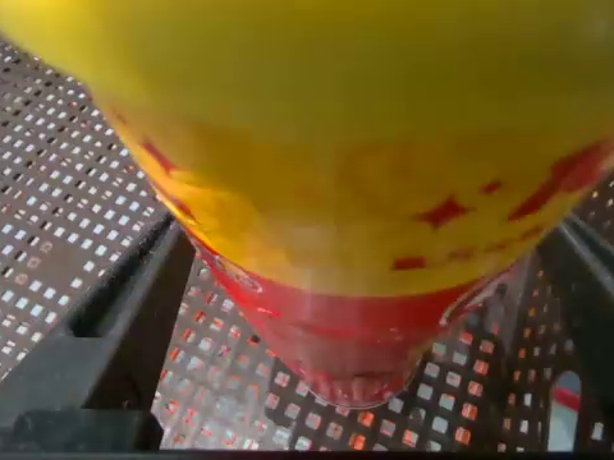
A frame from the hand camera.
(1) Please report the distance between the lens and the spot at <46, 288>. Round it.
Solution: 26 centimeters
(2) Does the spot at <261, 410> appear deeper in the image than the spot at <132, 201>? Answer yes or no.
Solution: no
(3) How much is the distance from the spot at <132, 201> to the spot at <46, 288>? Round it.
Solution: 7 centimeters
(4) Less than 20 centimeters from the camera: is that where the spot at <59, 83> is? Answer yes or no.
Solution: no
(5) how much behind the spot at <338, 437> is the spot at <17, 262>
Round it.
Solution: 6 centimeters
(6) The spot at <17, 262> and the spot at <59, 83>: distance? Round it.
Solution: 13 centimeters
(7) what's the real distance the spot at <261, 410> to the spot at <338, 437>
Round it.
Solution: 4 centimeters
